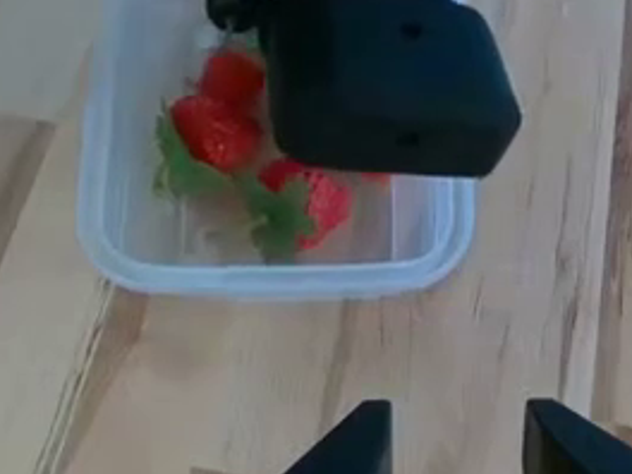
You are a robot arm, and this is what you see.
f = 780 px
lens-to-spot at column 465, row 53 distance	19 cm.
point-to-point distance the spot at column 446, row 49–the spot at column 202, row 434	15 cm.
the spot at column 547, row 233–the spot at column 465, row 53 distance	13 cm.
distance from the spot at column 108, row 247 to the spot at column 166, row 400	6 cm.
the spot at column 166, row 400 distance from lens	27 cm.
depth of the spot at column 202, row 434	27 cm.
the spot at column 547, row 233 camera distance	29 cm.
